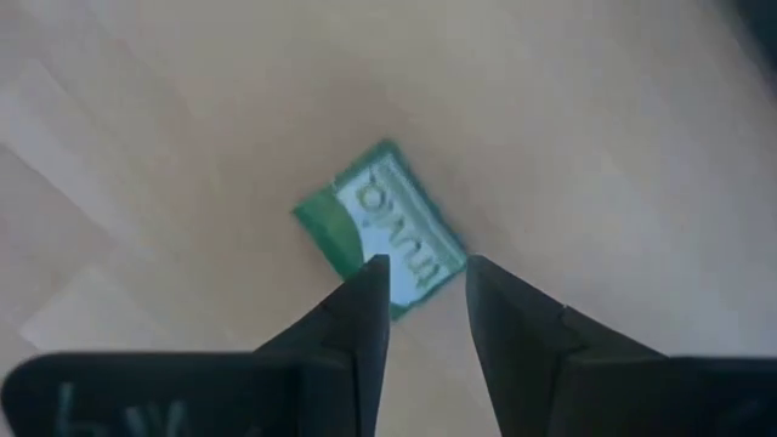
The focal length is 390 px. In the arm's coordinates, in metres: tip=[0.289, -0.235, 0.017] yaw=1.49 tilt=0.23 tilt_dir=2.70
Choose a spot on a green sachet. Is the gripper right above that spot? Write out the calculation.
Green sachet: at (370, 216)
Spot straight below the gripper: (412, 260)
Offset right in the picture: about -0.014 m
Offset up in the picture: about 0.015 m
Picture right, in the arm's axes = (cos(yaw), sin(yaw)) = (cos(1.49), sin(1.49)) = (0.081, 0.997)
Picture up, in the arm's axes = (-sin(yaw), cos(yaw)) = (-0.997, 0.081)
Move = offset right * picture right + offset up * picture up = -0.014 * (0.081, 0.997) + 0.015 * (-0.997, 0.081) = (-0.016, -0.013) m
Goal = tip + move = (0.289, -0.235) + (-0.016, -0.013) = (0.273, -0.248) m
Distance to move = sqrt((-0.016)^2 + (-0.013)^2) = 0.021 m
Lined up (within 0.02 m)? 0.021 >= 0.02, so no
